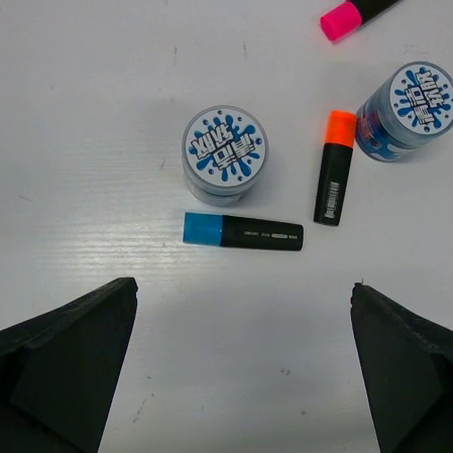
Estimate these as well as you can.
**The pink-capped highlighter @ (353, 15): how far in front of the fingers, along the direction the hand points?**
Approx. 320 mm.

**How far sideways must you move the gripper to be aligned with the orange-capped highlighter @ (335, 167)?**
Looks like 75 mm right.

**How much space is there between your fingertips and the blue-capped highlighter @ (242, 230)?**
Around 192 mm, I'd say.

**Looking at this frame, how far are the fingertips from the blue-white tape roll @ (225, 153)?**
It's 162 mm.

